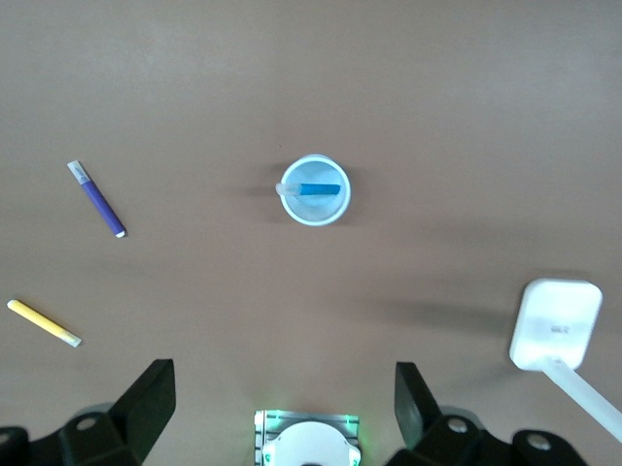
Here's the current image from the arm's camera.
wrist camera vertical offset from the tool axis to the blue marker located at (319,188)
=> 8.1 cm up
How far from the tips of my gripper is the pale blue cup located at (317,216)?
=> ~37.2 cm
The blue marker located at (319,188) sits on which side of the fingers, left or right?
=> right
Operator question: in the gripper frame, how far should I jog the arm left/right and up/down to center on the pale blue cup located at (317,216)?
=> 2.0 cm right; 4.3 cm up
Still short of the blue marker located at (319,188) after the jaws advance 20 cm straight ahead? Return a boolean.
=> true
